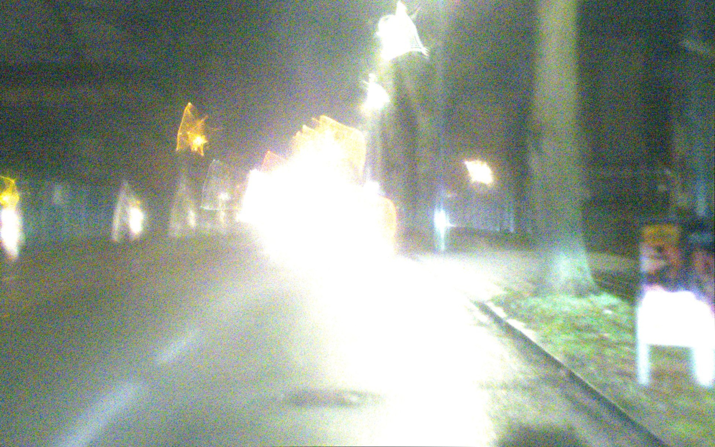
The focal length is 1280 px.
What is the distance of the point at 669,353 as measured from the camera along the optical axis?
9061 mm

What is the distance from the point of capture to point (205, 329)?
14.4m

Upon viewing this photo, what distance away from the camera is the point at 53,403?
30.7 ft

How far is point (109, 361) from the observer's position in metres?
11.8

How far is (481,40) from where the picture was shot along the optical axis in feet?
127

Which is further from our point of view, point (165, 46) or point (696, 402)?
point (165, 46)

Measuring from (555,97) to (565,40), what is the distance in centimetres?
68

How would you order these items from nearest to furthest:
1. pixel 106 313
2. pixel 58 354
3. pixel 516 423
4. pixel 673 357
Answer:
pixel 516 423 < pixel 673 357 < pixel 58 354 < pixel 106 313

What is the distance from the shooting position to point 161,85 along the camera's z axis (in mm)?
44714

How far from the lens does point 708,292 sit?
29.1 ft

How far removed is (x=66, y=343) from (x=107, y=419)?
5.07m

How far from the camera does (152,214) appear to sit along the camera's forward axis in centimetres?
5624

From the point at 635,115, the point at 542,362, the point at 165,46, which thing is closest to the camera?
the point at 542,362

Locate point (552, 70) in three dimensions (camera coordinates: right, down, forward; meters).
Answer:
(2.32, -1.73, 14.96)

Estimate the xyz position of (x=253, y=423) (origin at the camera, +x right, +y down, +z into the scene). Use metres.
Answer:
(-0.68, 1.37, 8.59)

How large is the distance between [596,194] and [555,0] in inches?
90.2

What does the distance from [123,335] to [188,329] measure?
809 mm

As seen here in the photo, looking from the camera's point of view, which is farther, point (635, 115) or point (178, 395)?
point (635, 115)

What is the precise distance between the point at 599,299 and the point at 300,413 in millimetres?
6662

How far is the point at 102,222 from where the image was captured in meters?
46.8

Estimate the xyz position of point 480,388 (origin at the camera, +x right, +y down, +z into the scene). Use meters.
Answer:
(1.00, 1.35, 10.18)

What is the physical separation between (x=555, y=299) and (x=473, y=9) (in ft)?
86.6

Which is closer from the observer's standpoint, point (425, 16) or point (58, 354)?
point (58, 354)
